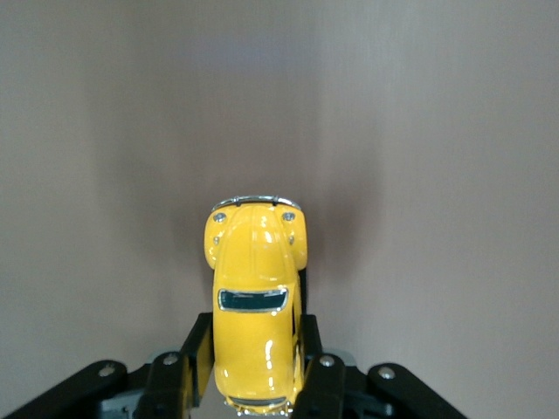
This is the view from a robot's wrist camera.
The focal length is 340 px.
Nearer to camera: the spot at pixel (32, 376), or the spot at pixel (29, 60)? -> the spot at pixel (29, 60)
depth of the spot at pixel (21, 32) -> around 6.3 inches
Depth ordering question: the spot at pixel (245, 338) in front of the spot at pixel (8, 310) relative to the camera? -> yes
Find the depth of the spot at pixel (534, 97). -> around 5.7 inches
What distance separates the spot at pixel (8, 310) from the spot at pixel (220, 174)? -> around 5.8 inches
From this vantage point, how far off is the spot at pixel (220, 174)? -> around 6.4 inches
